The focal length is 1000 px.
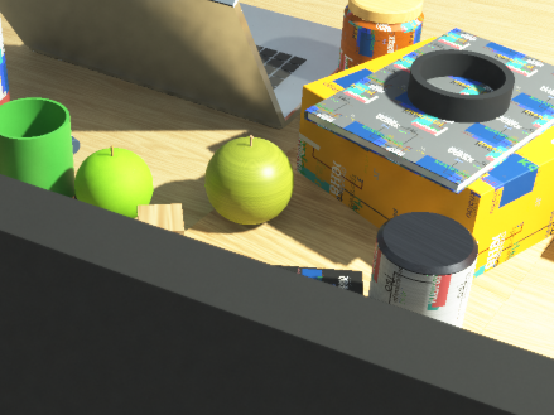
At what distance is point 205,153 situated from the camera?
102.6 centimetres

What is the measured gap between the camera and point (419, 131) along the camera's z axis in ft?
2.861

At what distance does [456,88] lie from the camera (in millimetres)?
936

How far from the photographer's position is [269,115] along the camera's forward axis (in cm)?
105.0

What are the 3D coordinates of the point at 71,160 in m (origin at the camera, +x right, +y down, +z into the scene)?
(-0.192, -0.044, 0.931)

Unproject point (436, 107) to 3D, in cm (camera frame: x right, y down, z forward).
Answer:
(13.8, -8.7, 88.7)

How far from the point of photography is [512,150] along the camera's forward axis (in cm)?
86.9

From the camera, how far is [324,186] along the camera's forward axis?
0.975 meters

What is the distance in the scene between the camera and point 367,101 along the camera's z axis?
910 mm

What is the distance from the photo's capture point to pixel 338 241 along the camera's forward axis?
3.002 feet

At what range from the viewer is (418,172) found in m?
0.836
